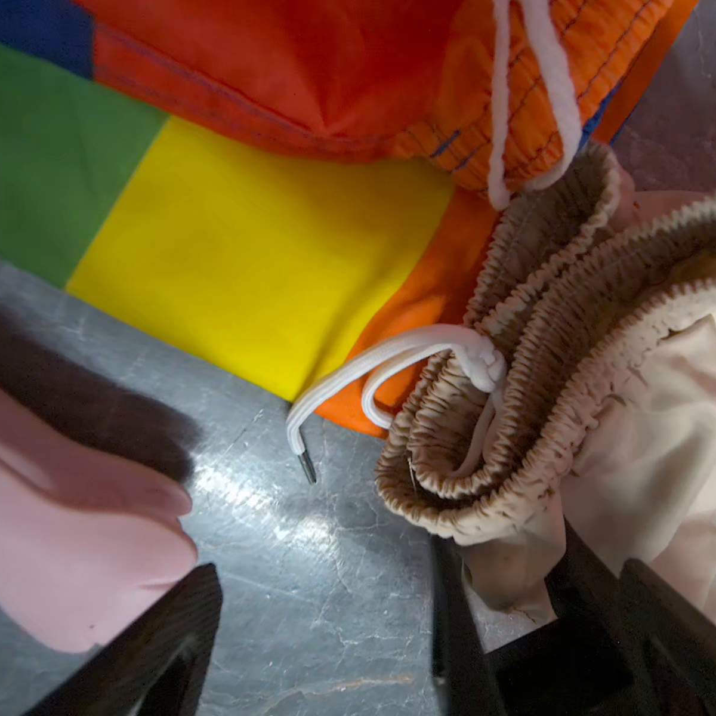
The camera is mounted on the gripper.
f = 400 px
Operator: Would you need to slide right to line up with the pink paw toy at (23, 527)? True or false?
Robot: False
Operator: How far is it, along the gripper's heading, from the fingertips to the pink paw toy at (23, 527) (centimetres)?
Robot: Around 1.1 cm to go.
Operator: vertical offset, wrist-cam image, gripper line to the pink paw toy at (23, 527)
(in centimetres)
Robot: I'd say 0.8 cm up.
